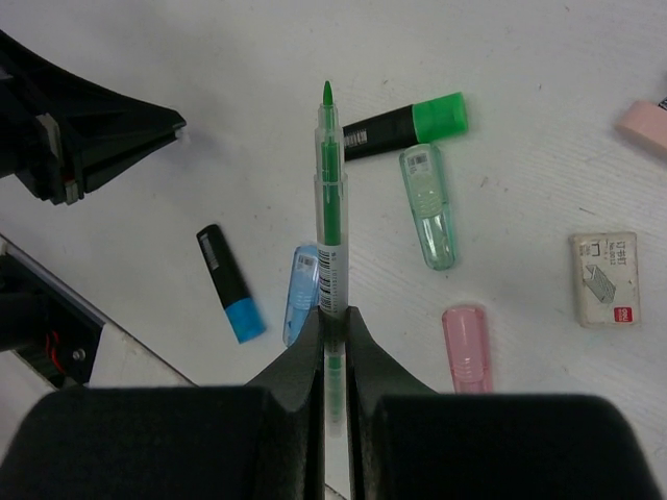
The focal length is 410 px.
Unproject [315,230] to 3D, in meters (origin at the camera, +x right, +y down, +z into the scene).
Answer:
(-0.021, -0.020, 0.324)

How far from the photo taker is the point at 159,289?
0.401 metres

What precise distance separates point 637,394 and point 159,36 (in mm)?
472

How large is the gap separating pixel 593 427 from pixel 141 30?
1.568 feet

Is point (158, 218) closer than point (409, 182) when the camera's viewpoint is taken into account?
No

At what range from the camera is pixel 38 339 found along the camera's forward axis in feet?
1.483

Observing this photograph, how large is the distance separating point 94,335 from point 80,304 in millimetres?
46

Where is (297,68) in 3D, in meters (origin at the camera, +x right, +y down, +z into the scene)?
(-0.035, -0.149, 0.322)

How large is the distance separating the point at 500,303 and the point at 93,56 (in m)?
0.462

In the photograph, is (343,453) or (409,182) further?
(343,453)

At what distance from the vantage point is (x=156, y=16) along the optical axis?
1.253 ft

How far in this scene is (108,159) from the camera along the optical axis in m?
0.271

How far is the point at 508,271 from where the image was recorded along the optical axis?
0.873ft

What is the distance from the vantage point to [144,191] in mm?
402

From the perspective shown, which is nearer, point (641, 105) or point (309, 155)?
point (641, 105)

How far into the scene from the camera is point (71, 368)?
0.449m

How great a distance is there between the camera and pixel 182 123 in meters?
0.290

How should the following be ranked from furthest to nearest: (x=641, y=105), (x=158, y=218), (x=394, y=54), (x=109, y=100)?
1. (x=158, y=218)
2. (x=394, y=54)
3. (x=109, y=100)
4. (x=641, y=105)

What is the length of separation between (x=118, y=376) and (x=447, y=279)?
356mm

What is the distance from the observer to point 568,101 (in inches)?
9.67

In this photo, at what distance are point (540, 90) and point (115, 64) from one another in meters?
0.396

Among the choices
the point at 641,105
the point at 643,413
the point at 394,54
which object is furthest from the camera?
the point at 394,54

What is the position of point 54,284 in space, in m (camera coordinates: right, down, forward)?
(-0.333, 0.033, 0.470)
